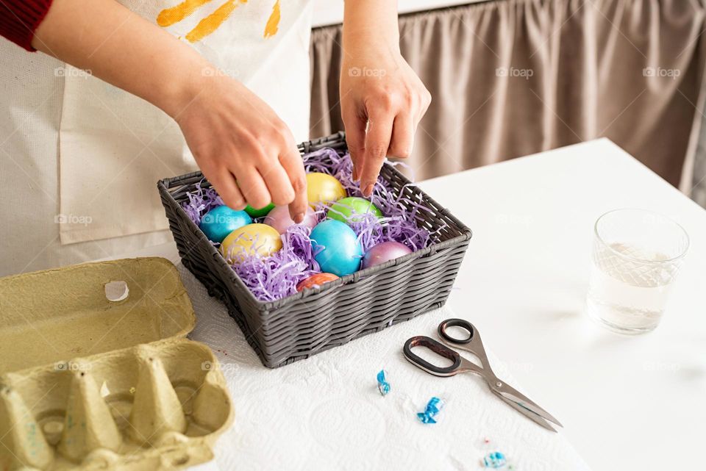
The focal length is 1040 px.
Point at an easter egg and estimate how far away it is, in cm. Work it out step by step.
Pixel: (251, 242)
Edge pixels: (220, 248), (279, 236)
Apparent size = sqrt((279 - 220)^2 + (248 - 236)^2) = 60 px
Physical size ≈ 5.2 cm
Depth = focal length * physical size / apparent size = 1040 * 5.2 / 60 = 90.1 cm
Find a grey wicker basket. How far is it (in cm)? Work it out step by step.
Pixel: (334, 297)
Edge pixels: (184, 264), (453, 282)
Apparent size = sqrt((453 - 184)^2 + (282 - 264)^2) = 270 px
Physical size ≈ 23.2 cm
Depth = focal length * physical size / apparent size = 1040 * 23.2 / 270 = 89.4 cm
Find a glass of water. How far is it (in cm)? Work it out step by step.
Pixel: (633, 269)
Edge pixels: (618, 332), (648, 211)
Apparent size = sqrt((648 - 618)^2 + (332 - 211)^2) = 125 px
Physical size ≈ 11.3 cm
Depth = focal length * physical size / apparent size = 1040 * 11.3 / 125 = 94.0 cm
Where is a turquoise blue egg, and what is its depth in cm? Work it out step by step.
Pixel: (336, 247)
Edge pixels: (321, 222), (351, 272)
Apparent size = sqrt((351 - 321)^2 + (272 - 222)^2) = 58 px
Physical size ≈ 5.3 cm
Depth = focal length * physical size / apparent size = 1040 * 5.3 / 58 = 95.0 cm
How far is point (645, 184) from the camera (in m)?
1.144
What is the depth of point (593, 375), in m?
0.909
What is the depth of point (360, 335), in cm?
92.2
